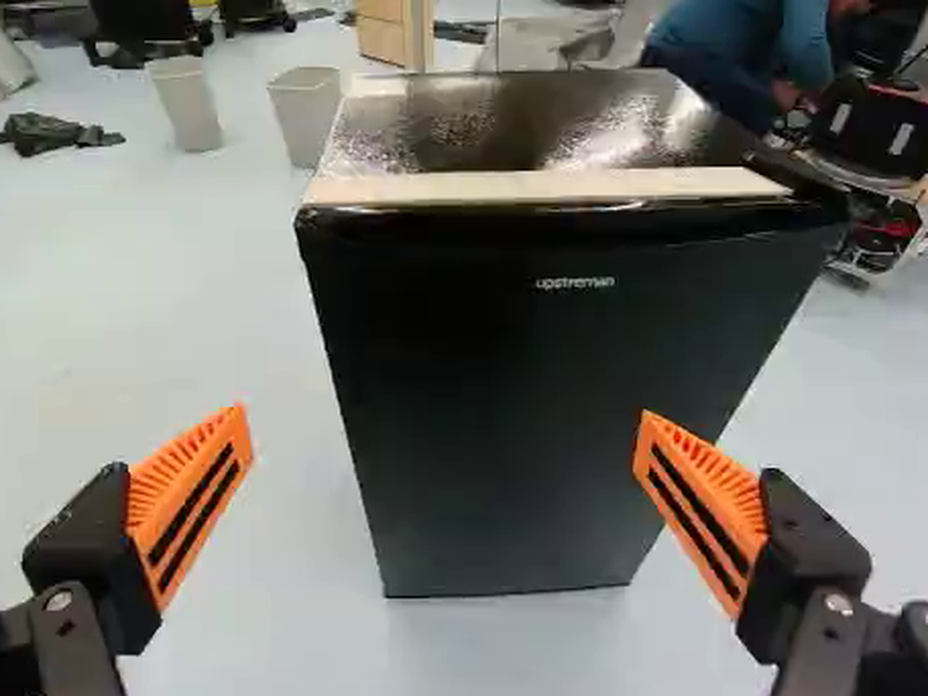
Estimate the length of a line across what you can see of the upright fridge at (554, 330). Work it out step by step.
Actual span ≈ 45.1 cm
Edge pixels: (325, 340), (790, 321)
Apparent span = sqrt((790 - 325)^2 + (340 - 321)^2) = 465 px
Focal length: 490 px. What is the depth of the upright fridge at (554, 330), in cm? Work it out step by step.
Distance = focal length * actual span / apparent span = 490 * 45.1 / 465 = 47.5 cm
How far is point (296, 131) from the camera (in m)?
2.137
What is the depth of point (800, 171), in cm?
43.3
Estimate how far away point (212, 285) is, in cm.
159.3
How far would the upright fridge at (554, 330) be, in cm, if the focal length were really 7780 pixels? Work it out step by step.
Distance = focal length * actual span / apparent span = 7780 * 45.1 / 465 = 754.6 cm
